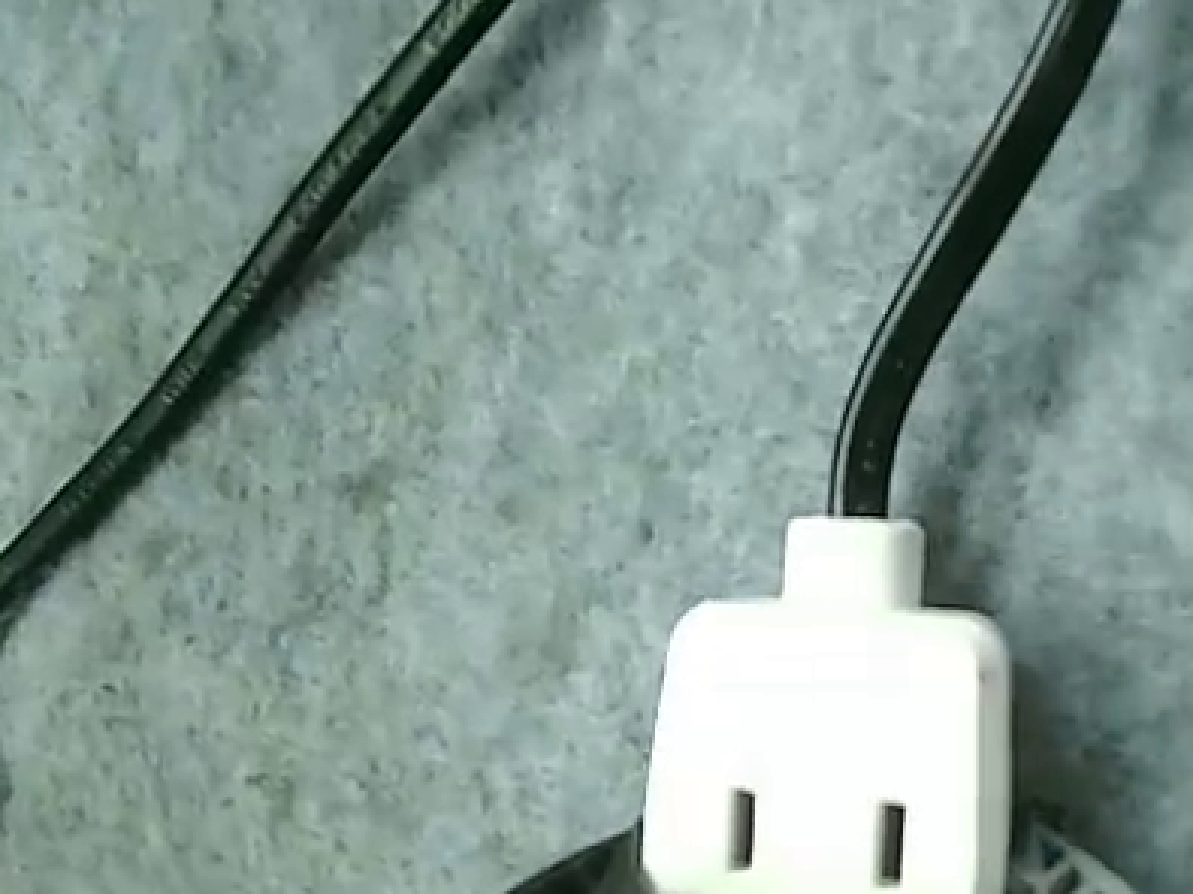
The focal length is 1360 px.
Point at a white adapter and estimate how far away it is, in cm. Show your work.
Location: (826, 820)
Edge pixels: (644, 845), (1002, 883)
Size in pixels = √((1002 - 644)² + (883 - 845)²) = 360 px
Actual size ≈ 3.0 cm
Distance = focal length · actual size / size in pixels = 1360 · 3.0 / 360 = 11.3 cm
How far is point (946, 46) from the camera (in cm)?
11.7
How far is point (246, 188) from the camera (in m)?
0.15
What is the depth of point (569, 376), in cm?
13.7
